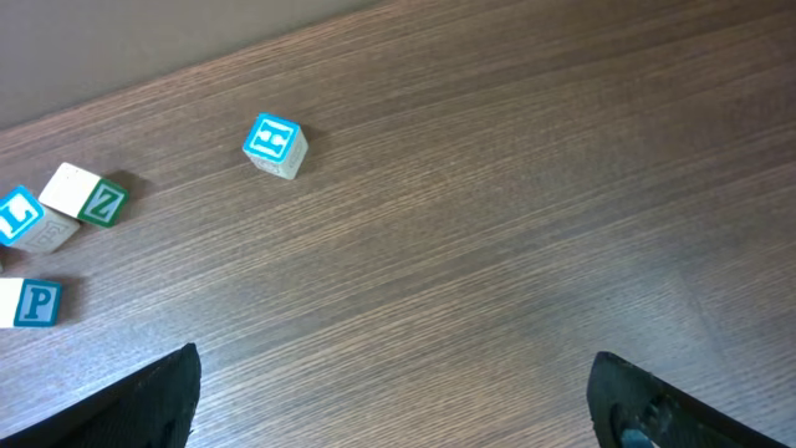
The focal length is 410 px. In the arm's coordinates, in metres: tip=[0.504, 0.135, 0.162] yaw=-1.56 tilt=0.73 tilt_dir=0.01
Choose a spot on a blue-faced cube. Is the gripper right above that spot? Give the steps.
Blue-faced cube: pixel (275, 147)
Going straight down, the gripper lands at: (394, 356)
Gap right in the image ≈ -0.082 m
Gap up in the image ≈ 0.133 m
Image right, in the arm's axes = (cos(yaw), sin(yaw)) = (cos(-1.56), sin(-1.56)) = (0.011, -1.000)
Image up, in the arm's axes = (-sin(yaw), cos(yaw)) = (1.000, 0.011)
Move = gap right × image right + gap up × image up = -0.082 × (0.011, -1.000) + 0.133 × (1.000, 0.011) = (0.132, 0.083) m
Goal = tip + move = (0.504, 0.135) + (0.132, 0.083) = (0.636, 0.218) m
Distance to move = √(0.132² + 0.083²) = 0.156 m
Lined up (within 0.02 m)? 0.156 ≥ 0.02, so no
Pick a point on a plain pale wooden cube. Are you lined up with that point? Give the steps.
Plain pale wooden cube: pixel (81, 194)
Going straight down, the gripper lands at: (394, 356)
Gap right in the image ≈ -0.207 m
Gap up in the image ≈ 0.098 m
Image right, in the arm's axes = (cos(yaw), sin(yaw)) = (cos(-1.56), sin(-1.56)) = (0.011, -1.000)
Image up, in the arm's axes = (-sin(yaw), cos(yaw)) = (1.000, 0.011)
Move = gap right × image right + gap up × image up = -0.207 × (0.011, -1.000) + 0.098 × (1.000, 0.011) = (0.096, 0.208) m
Goal = tip + move = (0.504, 0.135) + (0.096, 0.208) = (0.600, 0.343) m
Distance to move = √(0.096² + 0.208²) = 0.229 m
Lined up (within 0.02 m)? 0.229 ≥ 0.02, so no
